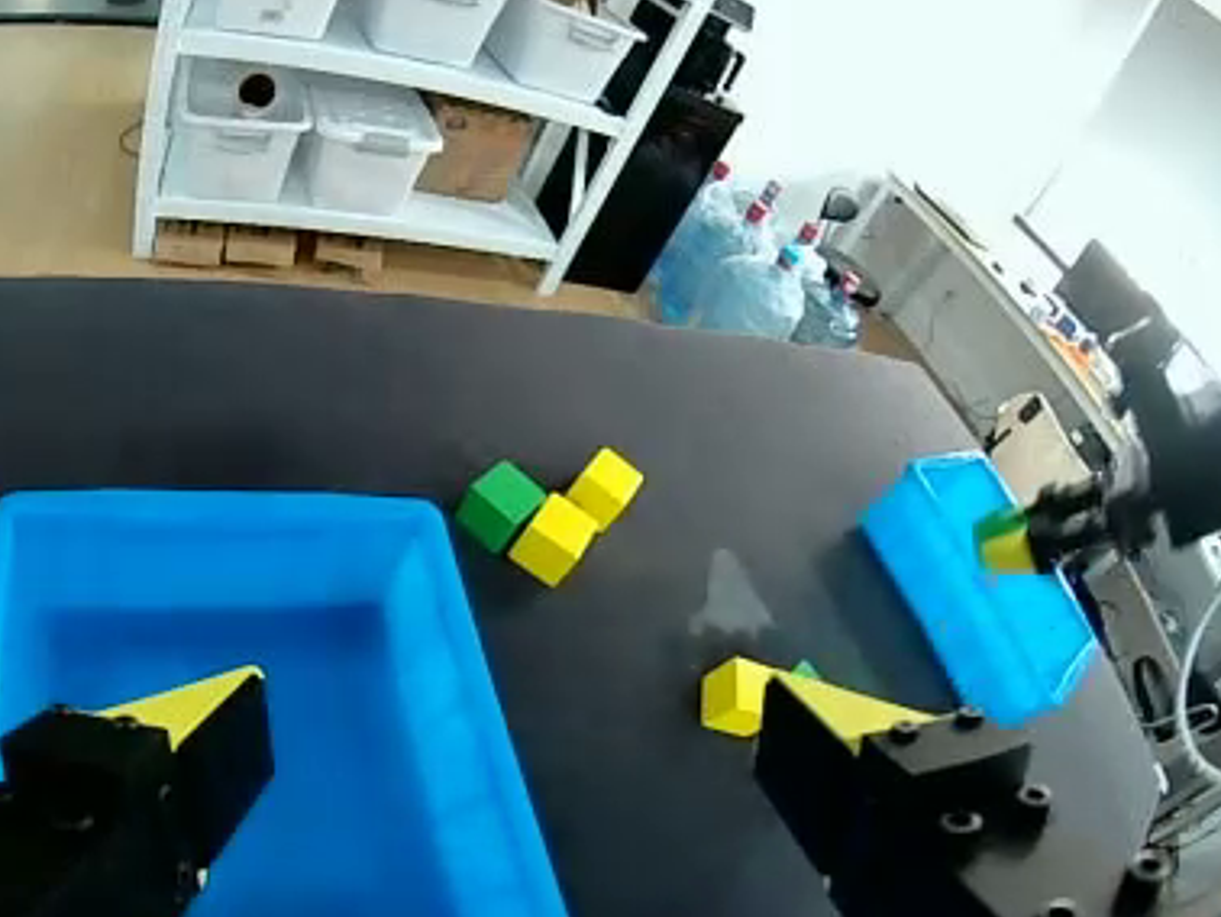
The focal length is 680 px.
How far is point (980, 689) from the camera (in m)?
0.393
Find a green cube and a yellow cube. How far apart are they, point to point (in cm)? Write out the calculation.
Green cube: pixel (505, 498), depth ≈ 33.9 cm
Yellow cube: pixel (557, 534), depth ≈ 33.5 cm
Gap across the image ≈ 3.1 cm
Depth gap = 33.9 - 33.5 = 0.4 cm
Straight-line distance = √(gap across the image² + depth gap²) = √(3.1² + 0.4²) = 3.1 cm
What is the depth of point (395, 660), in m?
0.274
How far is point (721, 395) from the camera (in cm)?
54.3
